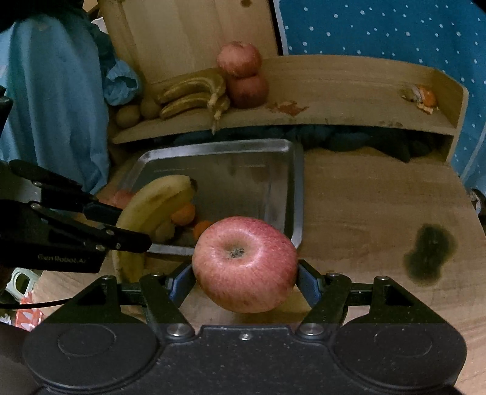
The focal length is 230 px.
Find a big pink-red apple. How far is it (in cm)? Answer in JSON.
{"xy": [243, 261], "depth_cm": 11.2}
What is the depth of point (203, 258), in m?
0.12
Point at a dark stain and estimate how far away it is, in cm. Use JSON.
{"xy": [434, 243], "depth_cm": 19.2}
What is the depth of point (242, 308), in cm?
11.3
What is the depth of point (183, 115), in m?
0.39
